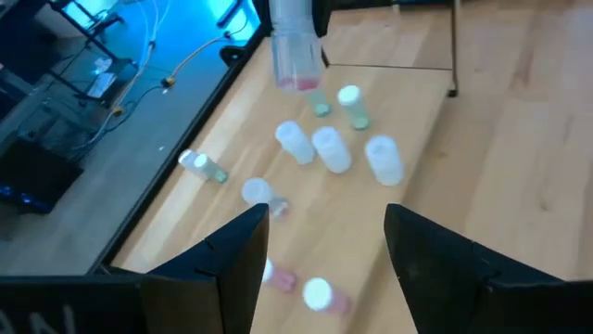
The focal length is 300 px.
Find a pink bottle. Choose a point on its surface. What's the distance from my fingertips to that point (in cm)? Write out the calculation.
Where the fingertips would meet: at (327, 222), depth ≈ 11.0 cm
Pink bottle: at (326, 300), depth ≈ 25.6 cm
Ahead = object depth - fingertip depth = 25.6 - 11.0 = 14.6 cm
Right of the fingertips ≈ 1.3 cm
Down from the fingertips ≈ 9.3 cm
Straight-line distance = sqrt(ahead^2 + right^2 + down^2) = sqrt(14.6^2 + 1.3^2 + 9.3^2) = 17.4 cm
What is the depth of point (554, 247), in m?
0.29
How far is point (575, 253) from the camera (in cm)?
28.5
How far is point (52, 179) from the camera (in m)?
2.50
